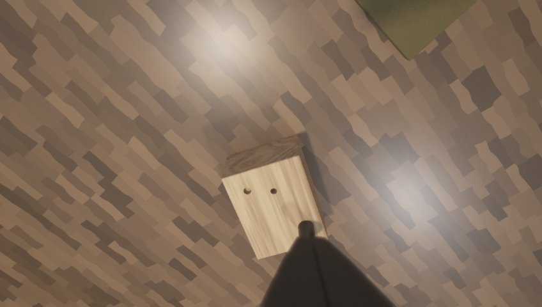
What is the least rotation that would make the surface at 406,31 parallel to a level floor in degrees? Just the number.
0
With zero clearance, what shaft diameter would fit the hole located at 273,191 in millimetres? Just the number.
6
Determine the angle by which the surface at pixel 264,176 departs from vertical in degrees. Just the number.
90
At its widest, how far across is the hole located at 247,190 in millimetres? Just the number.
7
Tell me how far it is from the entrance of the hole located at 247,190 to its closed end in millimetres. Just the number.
6
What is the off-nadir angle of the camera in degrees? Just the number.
25
